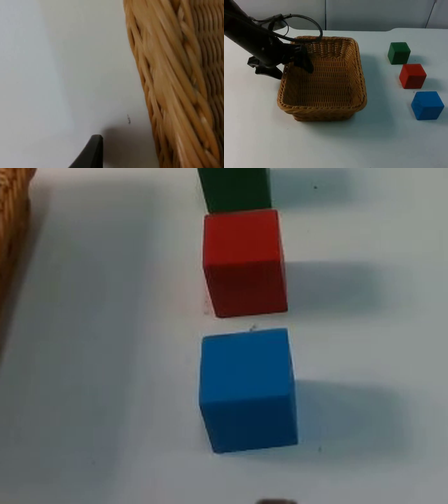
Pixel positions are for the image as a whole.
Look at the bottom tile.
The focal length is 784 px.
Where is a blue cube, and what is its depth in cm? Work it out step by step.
Pixel: (248, 390)
Opposite edges: (241, 332), (252, 449)
Size in pixels = sqrt((252 - 241)^2 + (449 - 332)^2) = 118 px
Real size ≈ 6.7 cm
Distance = focal length * real size / size in pixels = 784 * 6.7 / 118 = 44.5 cm
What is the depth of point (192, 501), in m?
0.43
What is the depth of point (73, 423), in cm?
47.1
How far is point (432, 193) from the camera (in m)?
0.58
